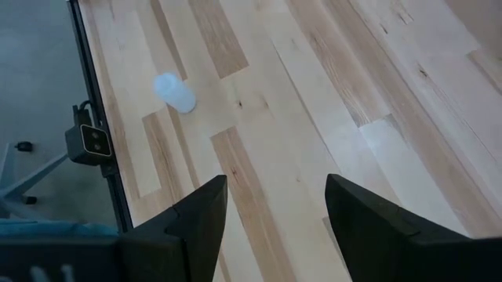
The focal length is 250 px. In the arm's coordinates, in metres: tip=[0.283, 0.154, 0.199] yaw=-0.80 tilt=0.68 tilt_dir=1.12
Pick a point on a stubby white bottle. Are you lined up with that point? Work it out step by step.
Stubby white bottle: pixel (173, 91)
Where the gripper would land if lowered vertically: (308, 204)
Offset right in the image ≈ -0.150 m
Offset up in the image ≈ 0.133 m
Image right, in the arm's axes = (cos(yaw), sin(yaw)) = (cos(-0.80), sin(-0.80)) = (0.697, -0.717)
Image up, in the arm's axes = (-sin(yaw), cos(yaw)) = (0.717, 0.697)
Move = offset right × image right + offset up × image up = -0.150 × (0.697, -0.717) + 0.133 × (0.717, 0.697) = (-0.009, 0.200) m
New position = tip + move = (0.283, 0.154) + (-0.009, 0.200) = (0.274, 0.354) m
Distance to move = √((-0.009)² + 0.200²) = 0.200 m
Lined up (within 0.02 m)? 0.200 ≥ 0.02, so no
